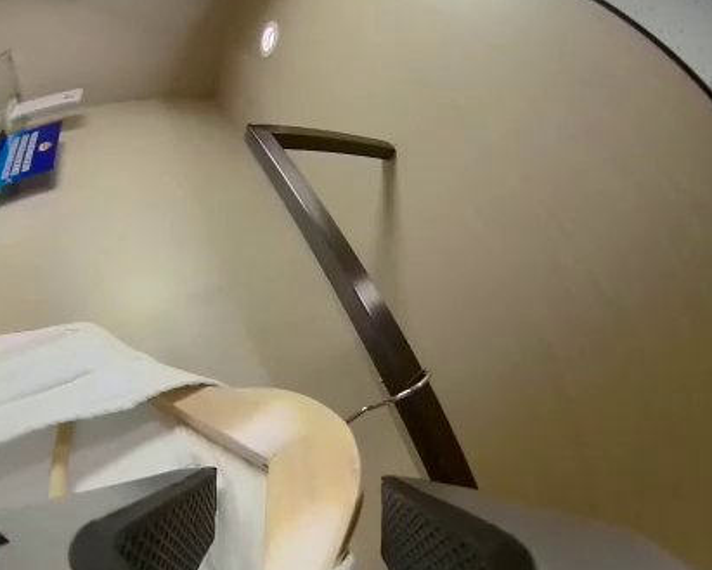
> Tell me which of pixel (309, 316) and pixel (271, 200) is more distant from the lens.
Pixel (271, 200).
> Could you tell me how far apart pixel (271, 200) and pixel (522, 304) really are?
21.8 inches.
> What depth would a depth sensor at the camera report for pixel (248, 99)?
24.8 inches.
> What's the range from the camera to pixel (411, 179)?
14.1 inches.
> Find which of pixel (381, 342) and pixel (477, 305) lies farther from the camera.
Pixel (477, 305).
